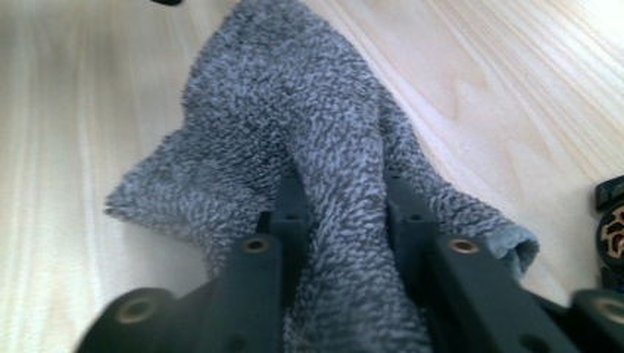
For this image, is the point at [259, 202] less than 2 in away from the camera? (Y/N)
N.
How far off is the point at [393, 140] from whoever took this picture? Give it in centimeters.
10.1 cm.
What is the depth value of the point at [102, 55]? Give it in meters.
0.175 m.
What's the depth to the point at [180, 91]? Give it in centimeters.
15.6 cm.
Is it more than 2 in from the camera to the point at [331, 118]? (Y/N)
Y.
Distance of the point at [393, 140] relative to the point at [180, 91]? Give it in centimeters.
11.0 cm.
